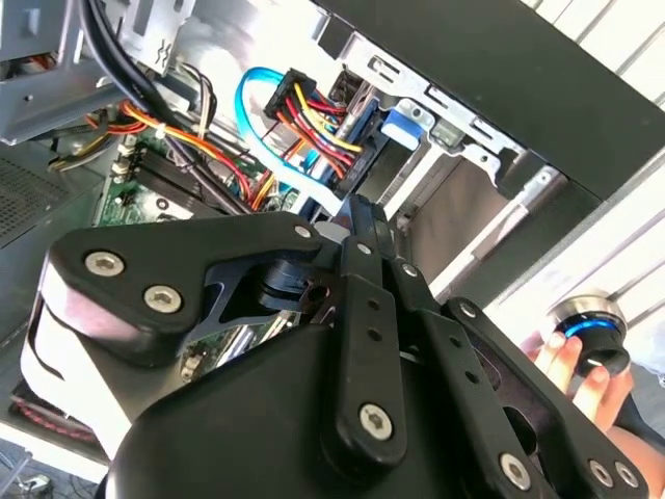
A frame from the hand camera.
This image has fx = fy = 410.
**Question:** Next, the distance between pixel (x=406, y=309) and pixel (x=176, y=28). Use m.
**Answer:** roughly 0.244 meters

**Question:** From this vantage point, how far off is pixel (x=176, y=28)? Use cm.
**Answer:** roughly 25.7 centimeters

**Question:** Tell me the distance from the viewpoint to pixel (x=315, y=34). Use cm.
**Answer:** roughly 15.1 centimeters

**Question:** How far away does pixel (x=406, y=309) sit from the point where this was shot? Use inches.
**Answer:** roughly 4.3 inches

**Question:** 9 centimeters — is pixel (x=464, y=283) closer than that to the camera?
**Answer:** no

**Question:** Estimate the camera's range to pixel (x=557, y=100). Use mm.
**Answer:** roughly 146 millimeters

